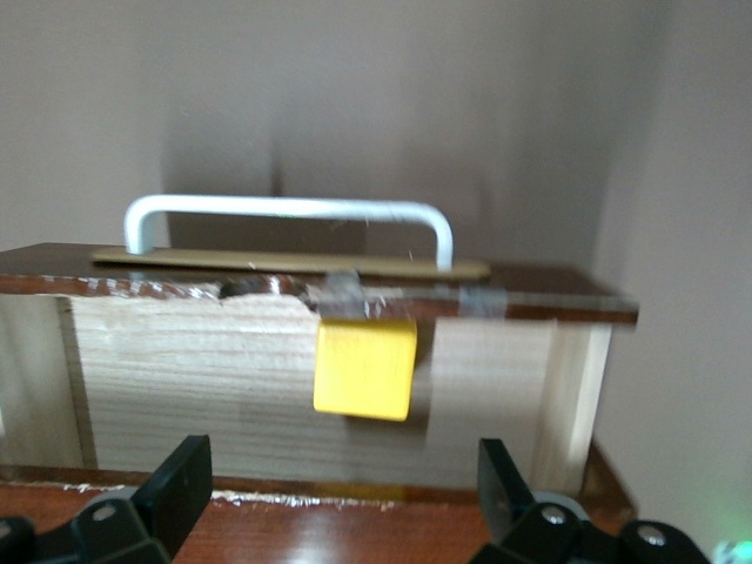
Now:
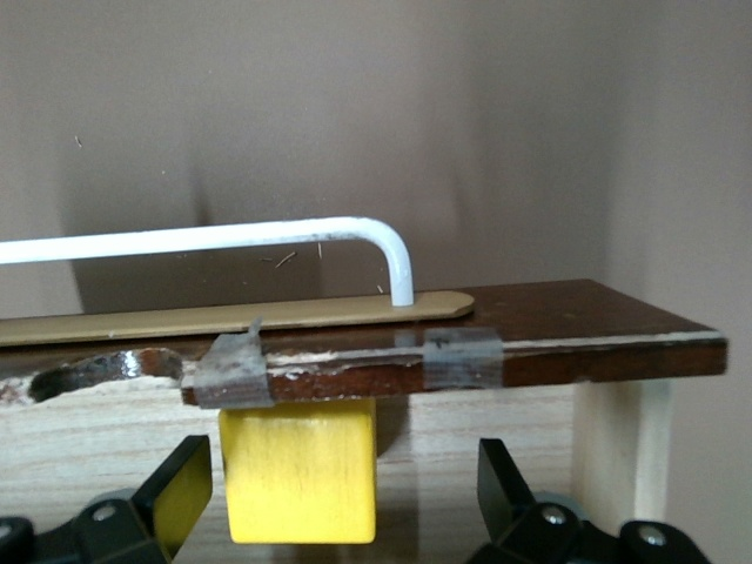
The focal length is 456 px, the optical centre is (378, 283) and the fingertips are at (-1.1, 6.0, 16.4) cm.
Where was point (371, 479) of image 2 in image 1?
[410, 377]
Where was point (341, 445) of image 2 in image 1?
[395, 351]
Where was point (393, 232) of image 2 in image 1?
[444, 220]
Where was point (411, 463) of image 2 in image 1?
[429, 382]
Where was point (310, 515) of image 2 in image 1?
[368, 395]
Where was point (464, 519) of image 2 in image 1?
[460, 426]
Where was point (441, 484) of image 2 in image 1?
[448, 399]
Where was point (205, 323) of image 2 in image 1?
[312, 265]
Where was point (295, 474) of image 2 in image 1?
[362, 367]
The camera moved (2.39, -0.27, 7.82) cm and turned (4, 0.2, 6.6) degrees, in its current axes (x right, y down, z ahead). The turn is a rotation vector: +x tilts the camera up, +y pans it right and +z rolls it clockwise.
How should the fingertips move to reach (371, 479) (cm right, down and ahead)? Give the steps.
Match in image 1: (410, 377)
Lens distortion: small
Without the rotation = (410, 377) rotated by (-4, -0.2, -6.6) degrees = (422, 406)
Disparity in y = 406 − 479 = -73 px
Pixels from centre = 406 − 283 = 123 px
Depth = (focal length × move down − pixels from centre × move ahead) ÷ disparity = (456 × (-0.27) − 123 × 7.82) ÷ (-73) = (-123.12 − 961.86) ÷ (-73) = -1084.98 ÷ (-73) = 14.9 cm
Right of the camera = (x − centre x) × depth ÷ focal length = (371 − 378) × 14.9 ÷ 456 = -0.2 cm
Down from the camera = (y − centre y) × depth ÷ focal length = (479 − 283) × 14.9 ÷ 456 = 6.4 cm
Offset = (right, down, depth) − fingertips = (-0.2, 6.4, 14.9) − (-1.1, 6.0, 16.4) = (0.9, 0.4, -1.5) cm
Between the fingers? yes
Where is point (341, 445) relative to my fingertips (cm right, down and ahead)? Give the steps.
Match in image 1: (395, 351)
Lens distortion: small
Without the rotation = (395, 351) rotated by (-4, -0.2, -6.6) degrees = (403, 381)
Disparity in y = 381 − 445 = -64 px
Pixels from centre = 381 − 283 = 98 px
Depth = (focal length × move down − pixels from centre × move ahead) ÷ disparity = (456 × (-0.27) − 98 × 7.82) ÷ (-64) = (-123.12 − 766.36) ÷ (-64) = -889.48 ÷ (-64) = 13.9 cm
Right of the camera = (x − centre x) × depth ÷ focal length = (341 − 378) × 13.9 ÷ 456 = -1.1 cm
Down from the camera = (y − centre y) × depth ÷ focal length = (445 − 283) × 13.9 ÷ 456 = 4.9 cm
Offset = (right, down, depth) − fingertips = (-1.1, 4.9, 13.9) − (-1.1, 6.0, 16.4) = (0.0, -1.1, -2.5) cm
Between the fingers? maybe
